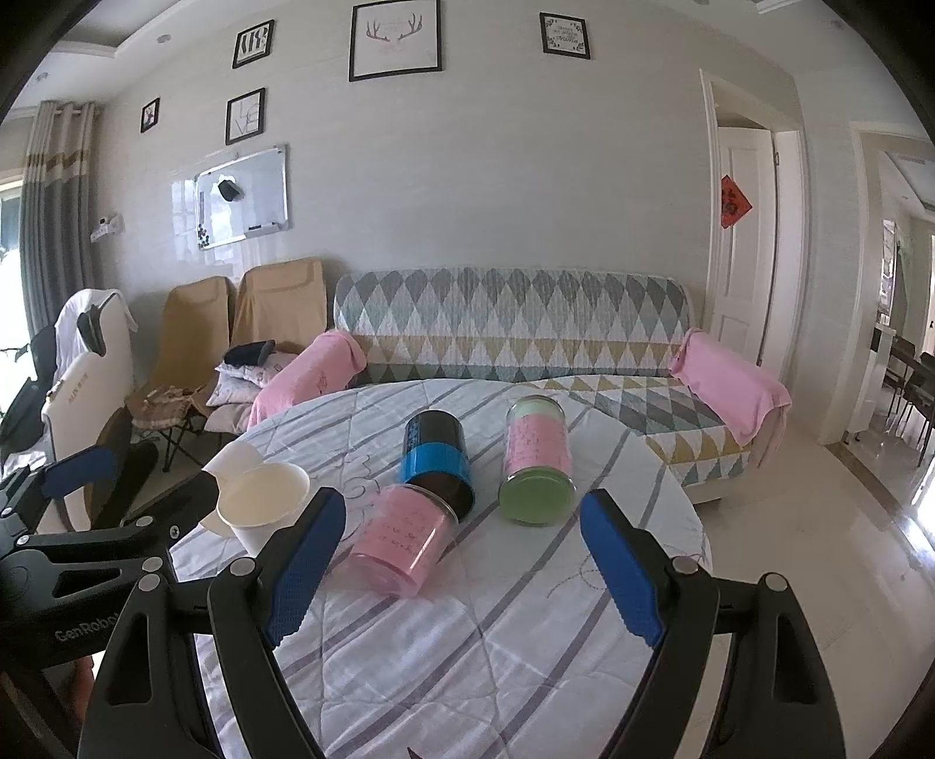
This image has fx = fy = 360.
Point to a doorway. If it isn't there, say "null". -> (748, 246)
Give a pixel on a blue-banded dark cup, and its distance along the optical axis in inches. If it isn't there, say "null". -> (436, 462), 11.3 inches
